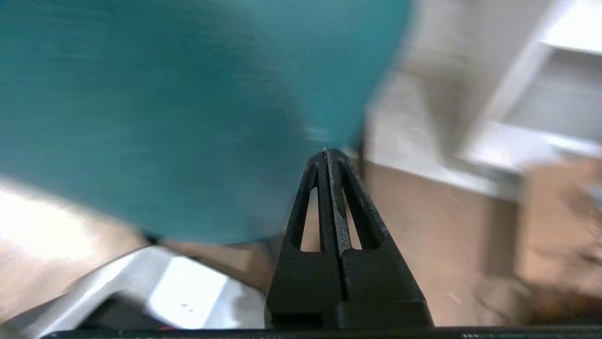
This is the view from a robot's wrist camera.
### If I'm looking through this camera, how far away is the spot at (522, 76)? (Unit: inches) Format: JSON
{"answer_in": 21.3}

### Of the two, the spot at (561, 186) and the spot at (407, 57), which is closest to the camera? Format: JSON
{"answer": "spot at (561, 186)"}

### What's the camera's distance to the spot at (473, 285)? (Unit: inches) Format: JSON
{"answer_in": 28.6}

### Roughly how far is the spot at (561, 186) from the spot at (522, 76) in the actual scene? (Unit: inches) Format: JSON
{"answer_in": 11.1}

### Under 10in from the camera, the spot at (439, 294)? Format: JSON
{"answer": false}

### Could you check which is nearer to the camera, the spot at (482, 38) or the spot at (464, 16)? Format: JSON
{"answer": "spot at (482, 38)"}

